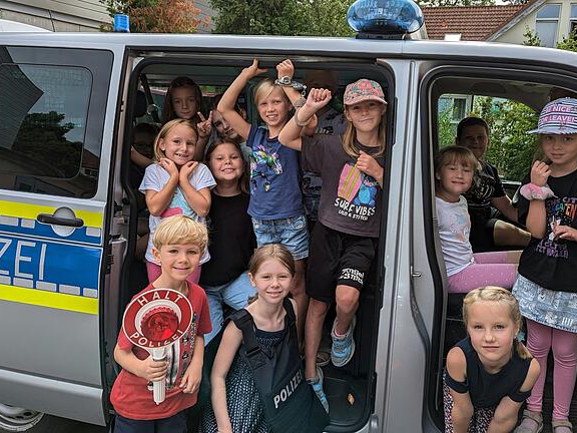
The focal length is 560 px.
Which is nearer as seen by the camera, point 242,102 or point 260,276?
point 260,276

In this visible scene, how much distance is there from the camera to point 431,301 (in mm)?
2149

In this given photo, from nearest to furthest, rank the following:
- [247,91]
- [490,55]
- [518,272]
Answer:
[490,55] → [518,272] → [247,91]

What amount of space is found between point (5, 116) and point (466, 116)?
275 centimetres

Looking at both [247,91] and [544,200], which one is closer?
[544,200]

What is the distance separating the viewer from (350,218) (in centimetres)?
233

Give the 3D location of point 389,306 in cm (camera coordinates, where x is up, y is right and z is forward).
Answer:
(-33, 37, 208)

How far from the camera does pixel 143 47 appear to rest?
232 cm

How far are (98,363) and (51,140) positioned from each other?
962 mm

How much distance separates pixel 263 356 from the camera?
7.50 ft

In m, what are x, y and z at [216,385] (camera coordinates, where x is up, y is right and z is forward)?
(-0.68, -0.29, 2.26)

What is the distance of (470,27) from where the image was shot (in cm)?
2177

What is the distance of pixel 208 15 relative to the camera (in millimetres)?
17094

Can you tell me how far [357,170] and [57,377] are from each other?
155 centimetres

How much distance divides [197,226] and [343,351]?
955 mm

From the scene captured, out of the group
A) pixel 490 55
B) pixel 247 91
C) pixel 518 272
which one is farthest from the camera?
pixel 247 91

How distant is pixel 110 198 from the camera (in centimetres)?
229

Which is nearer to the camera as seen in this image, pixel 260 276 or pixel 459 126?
pixel 260 276

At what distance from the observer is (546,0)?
2150cm

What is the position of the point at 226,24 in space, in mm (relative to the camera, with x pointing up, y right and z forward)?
(5268, -1690, 15392)

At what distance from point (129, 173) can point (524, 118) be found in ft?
10.5

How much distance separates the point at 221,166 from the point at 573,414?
186 centimetres

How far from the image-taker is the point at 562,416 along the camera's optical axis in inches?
87.6
